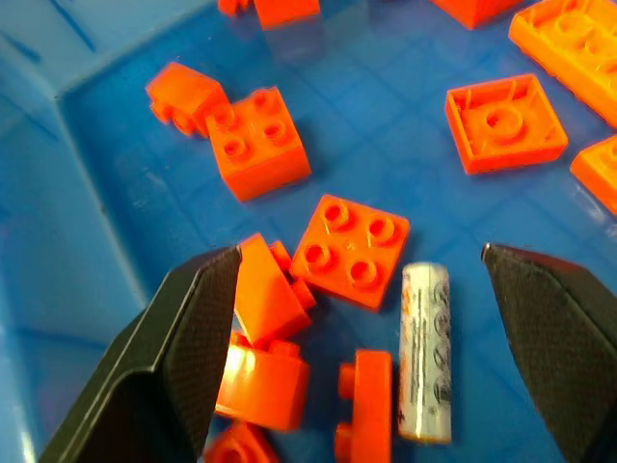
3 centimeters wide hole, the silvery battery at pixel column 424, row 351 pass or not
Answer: yes
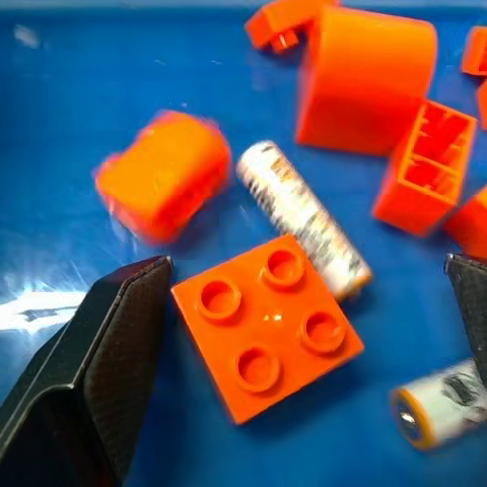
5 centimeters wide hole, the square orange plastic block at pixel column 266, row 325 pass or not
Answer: yes
